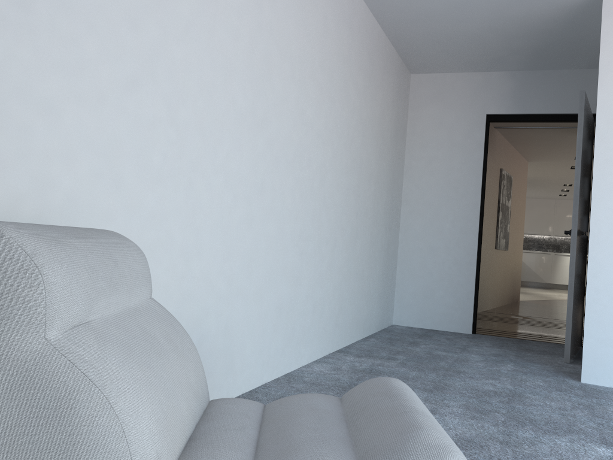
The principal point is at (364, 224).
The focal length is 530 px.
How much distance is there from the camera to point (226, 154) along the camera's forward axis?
223 cm

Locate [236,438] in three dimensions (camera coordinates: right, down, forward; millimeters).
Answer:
(-254, 424, 1046)

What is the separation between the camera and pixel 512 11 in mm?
3784

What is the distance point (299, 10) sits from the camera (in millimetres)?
2816

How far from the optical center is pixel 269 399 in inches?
95.6

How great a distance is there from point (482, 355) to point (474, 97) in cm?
249

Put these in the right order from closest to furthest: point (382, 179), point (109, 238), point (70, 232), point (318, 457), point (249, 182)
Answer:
point (318, 457)
point (70, 232)
point (109, 238)
point (249, 182)
point (382, 179)

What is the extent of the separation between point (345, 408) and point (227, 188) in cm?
128

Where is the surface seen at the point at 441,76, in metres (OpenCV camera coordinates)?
(0.76, -1.46, 5.18)

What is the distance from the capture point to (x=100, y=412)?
0.80m

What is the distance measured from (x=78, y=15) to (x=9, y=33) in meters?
0.23

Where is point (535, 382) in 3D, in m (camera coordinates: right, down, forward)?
(1.03, 0.95, 3.18)

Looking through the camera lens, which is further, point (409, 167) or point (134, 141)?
point (409, 167)

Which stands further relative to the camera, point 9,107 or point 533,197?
point 533,197

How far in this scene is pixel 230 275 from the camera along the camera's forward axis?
7.60ft

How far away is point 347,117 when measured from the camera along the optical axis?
3612 millimetres

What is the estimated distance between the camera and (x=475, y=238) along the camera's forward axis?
16.4 ft

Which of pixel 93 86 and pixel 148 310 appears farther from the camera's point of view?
pixel 93 86

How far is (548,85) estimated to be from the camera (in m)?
4.87

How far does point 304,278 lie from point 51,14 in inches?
76.7

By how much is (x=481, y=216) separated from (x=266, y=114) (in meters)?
2.97

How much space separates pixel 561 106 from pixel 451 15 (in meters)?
1.55

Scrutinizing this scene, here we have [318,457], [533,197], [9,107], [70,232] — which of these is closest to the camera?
[318,457]
